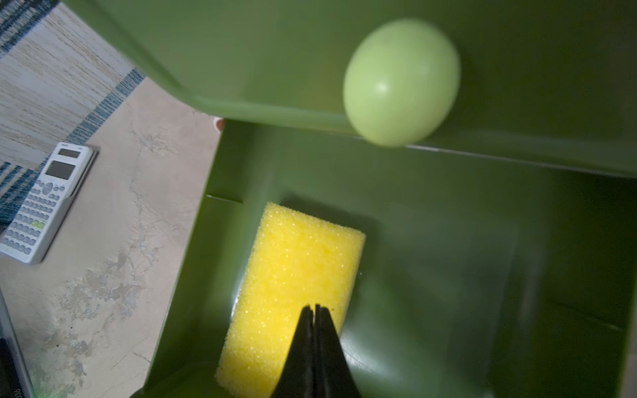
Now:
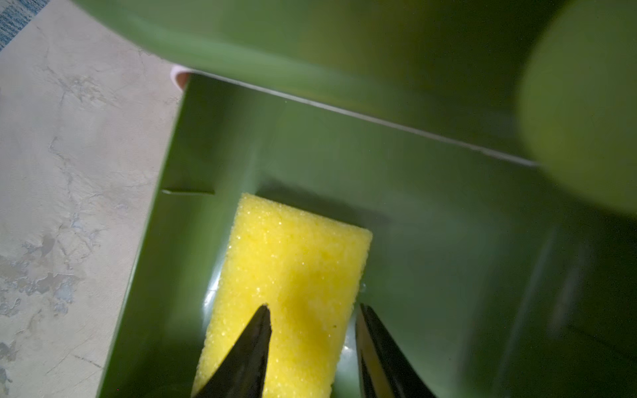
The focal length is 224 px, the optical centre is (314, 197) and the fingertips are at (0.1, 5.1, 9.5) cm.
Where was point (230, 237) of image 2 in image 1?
[257, 235]
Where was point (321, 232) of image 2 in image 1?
[324, 232]
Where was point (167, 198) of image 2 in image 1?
[210, 201]
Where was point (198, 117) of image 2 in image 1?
[227, 148]
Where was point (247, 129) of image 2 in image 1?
[264, 155]
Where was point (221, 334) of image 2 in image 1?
[245, 311]
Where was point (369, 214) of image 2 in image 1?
[364, 218]
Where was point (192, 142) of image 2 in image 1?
[225, 167]
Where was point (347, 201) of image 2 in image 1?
[348, 208]
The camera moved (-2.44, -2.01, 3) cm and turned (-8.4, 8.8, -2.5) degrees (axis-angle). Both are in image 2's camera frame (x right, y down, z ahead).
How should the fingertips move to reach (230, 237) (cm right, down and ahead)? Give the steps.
In image 1: (257, 235)
Lens distortion: small
Without the rotation = (257, 235) rotated by (8.4, -8.8, 2.5) degrees = (219, 199)
Parallax in y = 199 - 237 = -38 px
Pixels from centre = 199 - 197 = 2 px
Depth = (focal length · move down - pixels from centre · move ahead) / parallax = (224 · (-2.01) - 2 · 3) / (-38) = (-450.24 - 6) / (-38) = -456.24 / (-38) = 12.0 cm
Right of the camera = (x - centre x) · depth / focal length = (230 - 314) · 12.0 / 224 = -4.5 cm
Down from the camera = (y - centre y) · depth / focal length = (237 - 197) · 12.0 / 224 = 2.1 cm
From the fingertips = (right, down, depth) - fingertips = (-4.5, 2.1, 12.0) - (0.1, 5.1, 9.5) = (-4.6, -3.0, 2.5) cm
Is that point where the fingertips would close? no
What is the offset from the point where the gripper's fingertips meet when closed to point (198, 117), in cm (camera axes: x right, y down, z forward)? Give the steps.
In image 1: (227, 148)
Lens distortion: small, but non-square pixels can throw off triangulation
Depth ≈ 10.7 cm
Right of the camera ≈ -5.6 cm
Down from the camera ≈ -3.6 cm
From the fingertips = (right, down, depth) - fingertips = (-5.6, -3.6, 10.7) - (0.1, 5.1, 9.5) = (-5.7, -8.7, 1.2) cm
Is that point where the fingertips would close? no
